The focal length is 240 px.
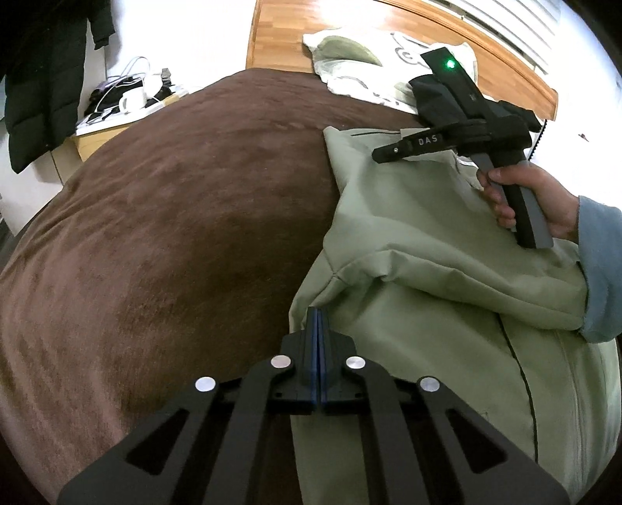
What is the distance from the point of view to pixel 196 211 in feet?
0.51

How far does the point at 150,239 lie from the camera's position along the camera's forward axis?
0.13 meters

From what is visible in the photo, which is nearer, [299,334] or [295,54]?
[299,334]

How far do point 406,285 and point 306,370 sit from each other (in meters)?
0.07

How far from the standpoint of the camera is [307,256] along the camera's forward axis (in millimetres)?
148

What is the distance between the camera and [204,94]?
0.35m

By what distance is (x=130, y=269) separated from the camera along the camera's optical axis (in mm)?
113

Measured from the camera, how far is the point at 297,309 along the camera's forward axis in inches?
4.51

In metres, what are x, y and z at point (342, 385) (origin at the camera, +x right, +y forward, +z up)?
(0.009, 0.068, -0.041)

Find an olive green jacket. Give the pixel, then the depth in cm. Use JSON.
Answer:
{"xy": [427, 241], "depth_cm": 12.1}

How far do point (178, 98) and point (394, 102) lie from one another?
2.766 ft

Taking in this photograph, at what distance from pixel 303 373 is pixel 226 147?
0.757 feet

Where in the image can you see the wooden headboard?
(280, 35)

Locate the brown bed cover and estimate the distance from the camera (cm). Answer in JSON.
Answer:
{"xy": [175, 241], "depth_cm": 13.4}

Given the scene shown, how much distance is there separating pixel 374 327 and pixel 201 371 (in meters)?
0.08

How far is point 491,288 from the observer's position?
11.4 centimetres

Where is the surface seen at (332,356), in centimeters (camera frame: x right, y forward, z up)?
(0.7, 7.9, -3.5)

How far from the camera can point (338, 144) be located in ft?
0.77

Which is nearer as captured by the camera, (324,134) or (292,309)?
(292,309)

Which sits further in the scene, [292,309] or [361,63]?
[361,63]
